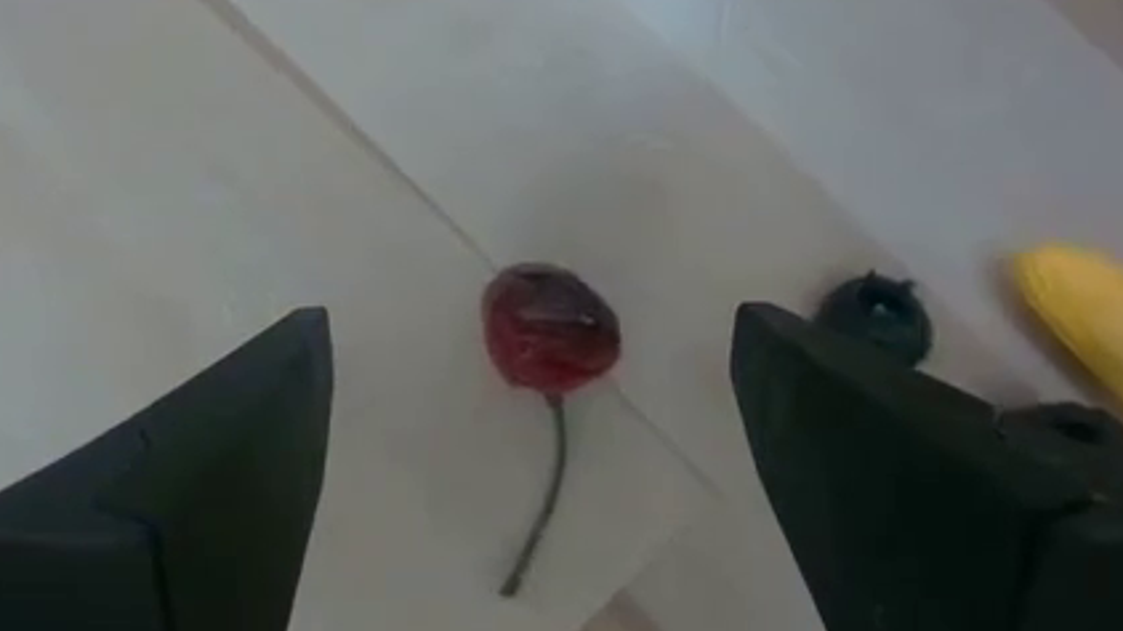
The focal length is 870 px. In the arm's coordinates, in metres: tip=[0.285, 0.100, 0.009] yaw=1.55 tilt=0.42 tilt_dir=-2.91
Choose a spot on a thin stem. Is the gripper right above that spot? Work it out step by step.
Thin stem: pixel (560, 414)
Going straight down, the gripper lands at: (537, 331)
Gap right in the image ≈ 0.003 m
Gap up in the image ≈ -0.015 m
Image right, in the arm's axes = (cos(yaw), sin(yaw)) = (cos(1.55), sin(1.55)) = (0.021, 1.000)
Image up, in the arm's axes = (-sin(yaw), cos(yaw)) = (-1.000, 0.021)
Move = gap right × image right + gap up × image up = 0.003 × (0.021, 1.000) + (-0.015) × (-1.000, 0.021) = (0.015, 0.003) m
New position = tip + move = (0.285, 0.100) + (0.015, 0.003) = (0.300, 0.103) m
Length of the move = √(0.015² + 0.003²) = 0.015 m
Lined up (within 0.02 m)? 0.015 < 0.02, so yes
